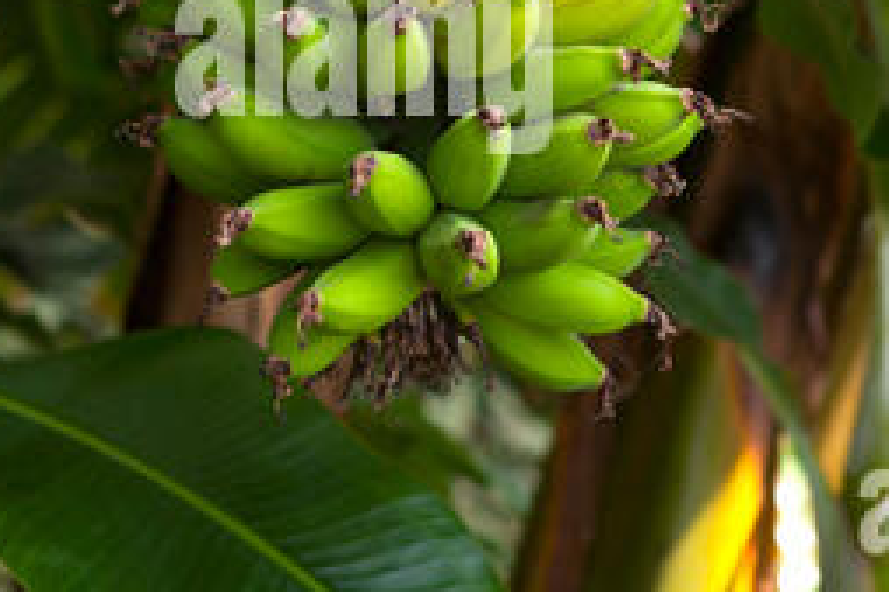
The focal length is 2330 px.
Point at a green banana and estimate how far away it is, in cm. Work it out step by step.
Pixel: (281, 141)
Endpoints: (204, 110), (362, 152)
Size in the image = sqrt((362 - 204)**2 + (152 - 110)**2) = 163 px
Actual size ~ 8.3 cm
Depth = focal length * actual size / size in the image = 2330 * 8.3 / 163 = 118.6 cm
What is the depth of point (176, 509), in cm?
137.4
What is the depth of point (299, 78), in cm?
117.0
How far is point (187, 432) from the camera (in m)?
1.439
